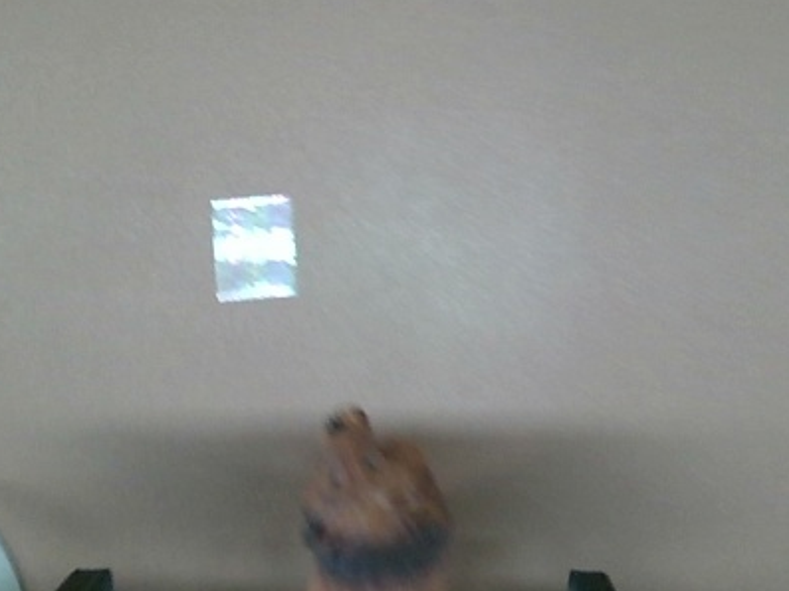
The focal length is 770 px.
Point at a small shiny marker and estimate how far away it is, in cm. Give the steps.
Pixel: (254, 246)
Endpoints: (250, 197), (259, 300)
Size in pixels = √((259 − 250)² + (300 − 197)²) = 103 px
Physical size ≈ 3.1 cm
Distance = focal length × physical size / size in pixels = 770 × 3.1 / 103 = 23.2 cm
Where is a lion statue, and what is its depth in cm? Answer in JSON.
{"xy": [373, 578], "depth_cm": 16.3}
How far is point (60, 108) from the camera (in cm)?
23.3
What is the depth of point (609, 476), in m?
0.23
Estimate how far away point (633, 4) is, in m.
0.23
